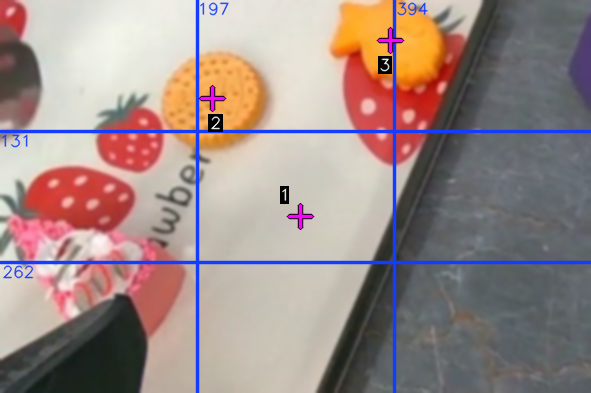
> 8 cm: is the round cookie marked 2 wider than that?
no
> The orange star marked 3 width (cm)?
3.6 cm
